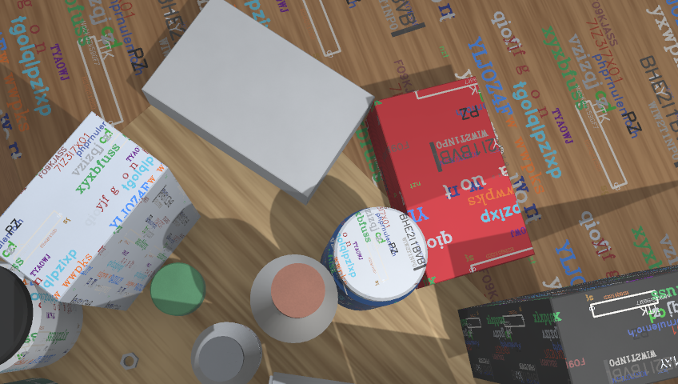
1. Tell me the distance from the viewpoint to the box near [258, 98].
Approx. 601 mm.
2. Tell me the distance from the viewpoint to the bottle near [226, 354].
Approx. 472 mm.
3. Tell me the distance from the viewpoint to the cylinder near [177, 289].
Approx. 583 mm.
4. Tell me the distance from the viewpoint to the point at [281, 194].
Approx. 628 mm.
